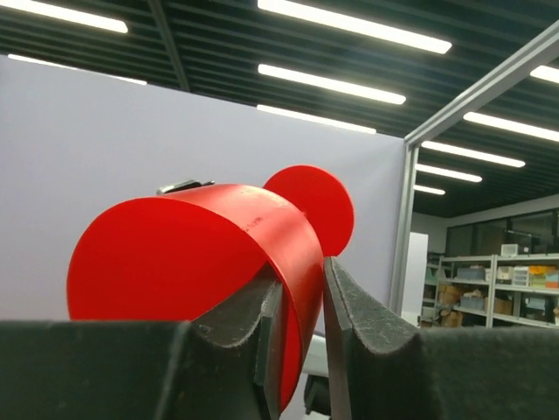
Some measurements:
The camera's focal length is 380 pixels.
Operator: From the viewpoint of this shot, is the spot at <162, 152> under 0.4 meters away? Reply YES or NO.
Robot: NO.
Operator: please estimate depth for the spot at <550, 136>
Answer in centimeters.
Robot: About 315.8 centimeters.
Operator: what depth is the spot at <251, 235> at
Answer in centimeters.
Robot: About 11.8 centimeters.
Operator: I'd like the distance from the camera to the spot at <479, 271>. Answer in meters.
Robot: About 5.321 meters.
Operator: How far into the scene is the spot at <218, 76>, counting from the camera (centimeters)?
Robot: About 311.9 centimeters.
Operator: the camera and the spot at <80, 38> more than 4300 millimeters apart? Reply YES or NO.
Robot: NO.
